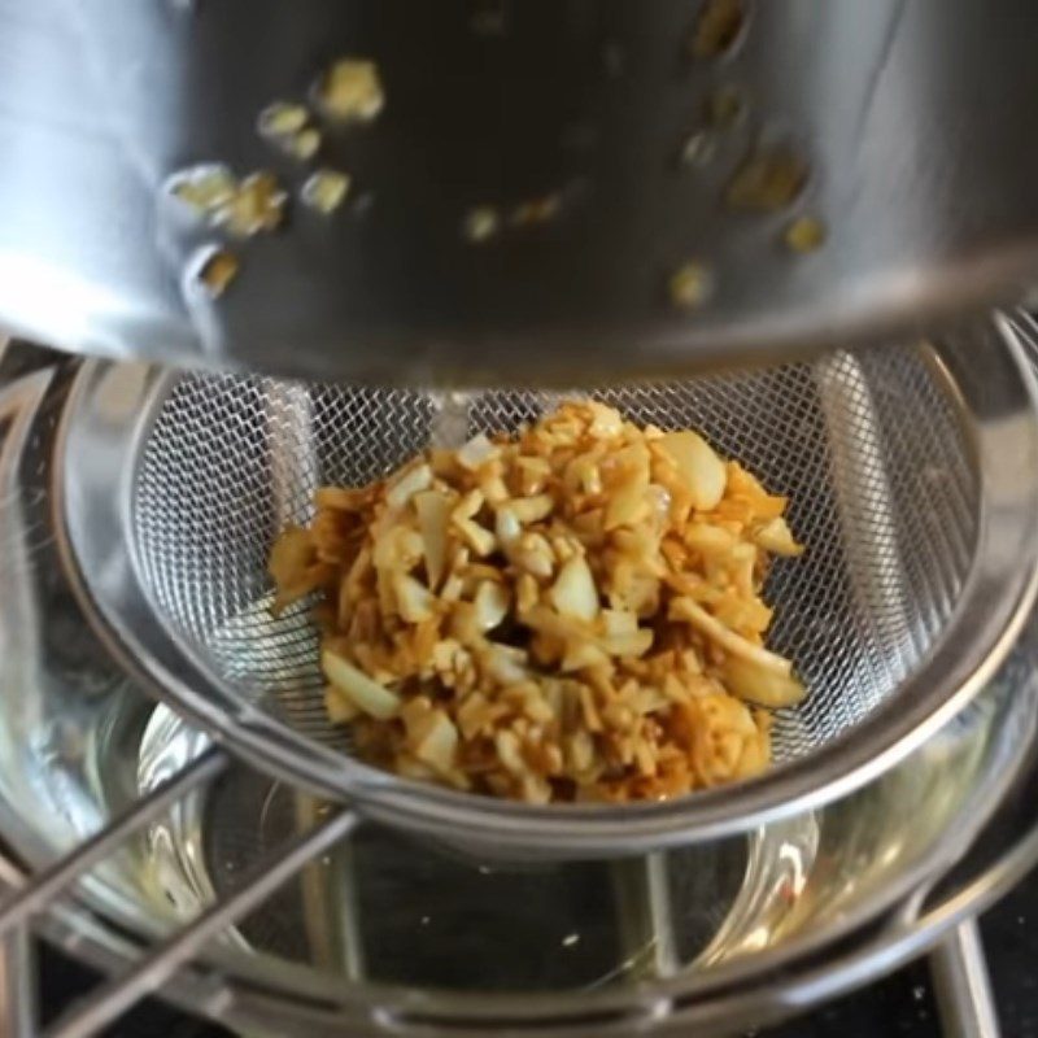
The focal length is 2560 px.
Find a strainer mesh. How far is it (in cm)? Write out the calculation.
Location: (768, 419)
Edge pixels: (132, 504), (976, 510)
Span in the image = sqrt((976 - 132)^2 + (510 - 504)^2) = 844 px
Actual span ≈ 14.5 cm
Distance from the camera = focal length * actual span / span in the image = 2560 * 14.5 / 844 = 44.0 cm
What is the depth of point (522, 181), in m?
0.303
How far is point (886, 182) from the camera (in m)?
0.306
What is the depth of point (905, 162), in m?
0.305
